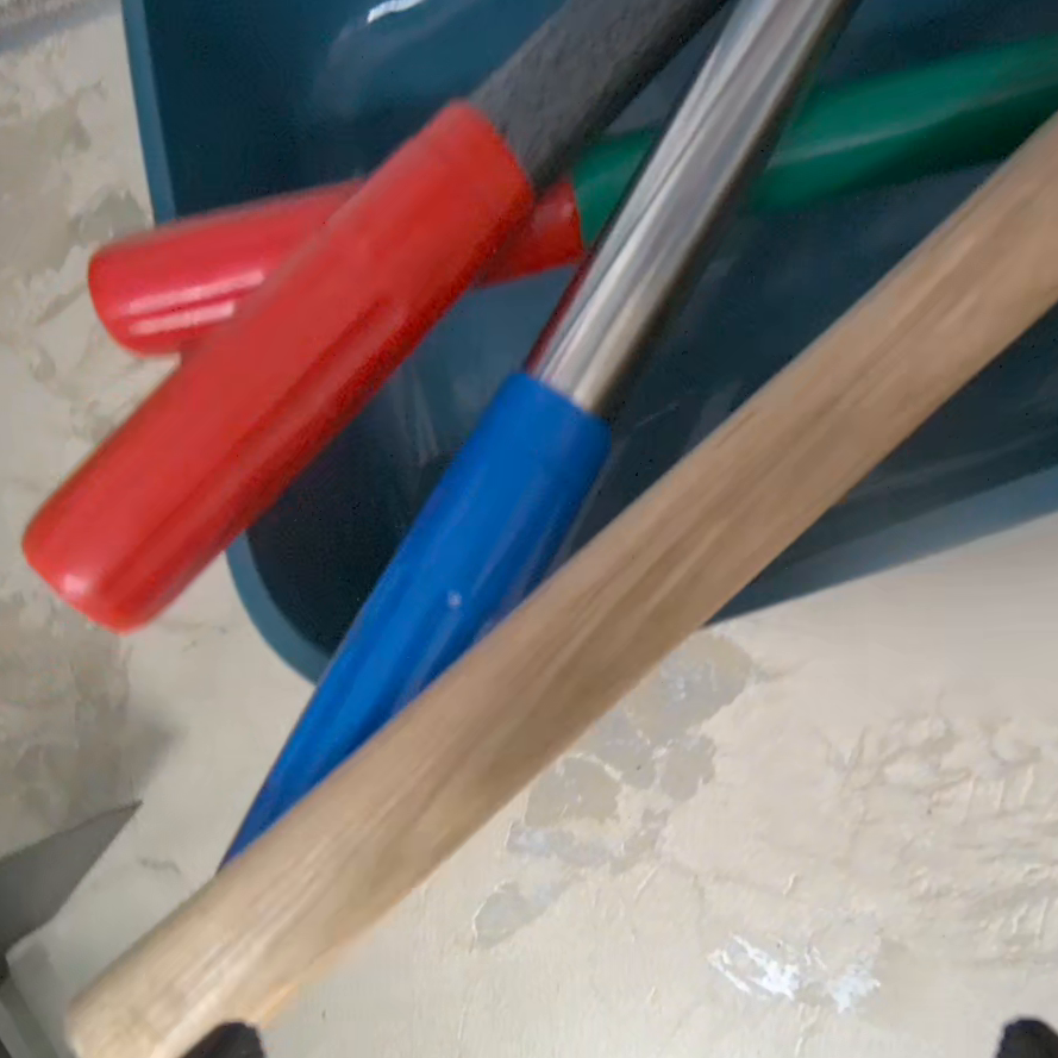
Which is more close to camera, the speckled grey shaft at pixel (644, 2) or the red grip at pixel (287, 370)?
red grip
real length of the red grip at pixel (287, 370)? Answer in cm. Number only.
11.0
